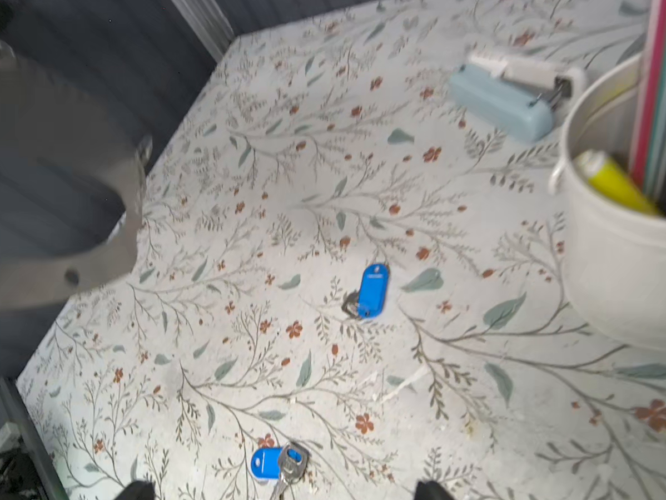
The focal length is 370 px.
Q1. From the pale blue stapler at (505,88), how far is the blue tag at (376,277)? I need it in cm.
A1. 17.7 centimeters

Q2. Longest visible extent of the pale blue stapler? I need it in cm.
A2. 8.9 centimeters

